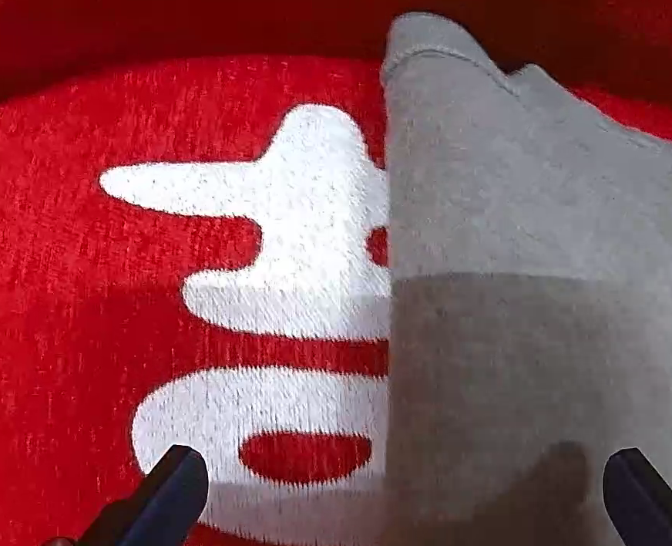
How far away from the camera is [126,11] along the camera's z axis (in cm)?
16.3

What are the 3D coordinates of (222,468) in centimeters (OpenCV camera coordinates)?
(-4.2, 6.9, 15.6)

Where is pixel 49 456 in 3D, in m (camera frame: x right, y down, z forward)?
(-0.119, 0.070, 0.156)

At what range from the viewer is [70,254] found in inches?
7.12

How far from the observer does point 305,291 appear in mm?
179

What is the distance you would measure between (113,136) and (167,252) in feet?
0.224

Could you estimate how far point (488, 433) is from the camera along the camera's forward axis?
0.108 meters

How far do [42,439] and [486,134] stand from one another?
0.205m

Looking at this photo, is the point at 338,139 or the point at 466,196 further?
the point at 338,139

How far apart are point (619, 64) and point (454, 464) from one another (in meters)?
0.186

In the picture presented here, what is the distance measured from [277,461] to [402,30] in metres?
0.167

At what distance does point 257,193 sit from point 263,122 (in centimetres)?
3.5

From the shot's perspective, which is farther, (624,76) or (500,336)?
(624,76)

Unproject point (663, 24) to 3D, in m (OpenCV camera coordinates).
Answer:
(0.130, -0.108, 0.141)

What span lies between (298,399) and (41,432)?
0.111 meters

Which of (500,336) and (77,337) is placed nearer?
(500,336)

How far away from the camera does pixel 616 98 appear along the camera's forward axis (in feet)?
0.644

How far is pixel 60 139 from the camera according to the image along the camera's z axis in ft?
0.644

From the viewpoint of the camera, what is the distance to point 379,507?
151mm

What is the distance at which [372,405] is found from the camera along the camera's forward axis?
164 mm

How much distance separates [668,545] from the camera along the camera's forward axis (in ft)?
0.192
